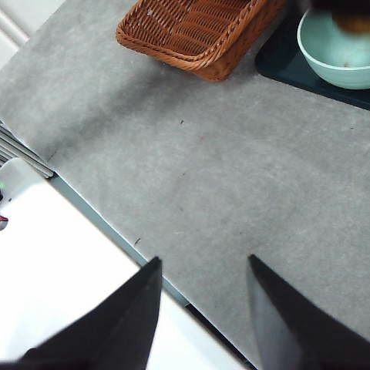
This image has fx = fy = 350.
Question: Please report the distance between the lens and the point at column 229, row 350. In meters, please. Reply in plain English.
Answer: Relative to the camera, the point at column 229, row 350 sits at a depth of 0.293 m.

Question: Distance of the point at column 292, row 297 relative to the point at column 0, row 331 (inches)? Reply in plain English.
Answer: The point at column 0, row 331 and the point at column 292, row 297 are 16.7 in apart.

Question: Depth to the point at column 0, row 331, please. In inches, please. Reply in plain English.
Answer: Along the camera's viewing axis, the point at column 0, row 331 is 16.2 in out.

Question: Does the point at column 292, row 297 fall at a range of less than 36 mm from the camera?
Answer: No.

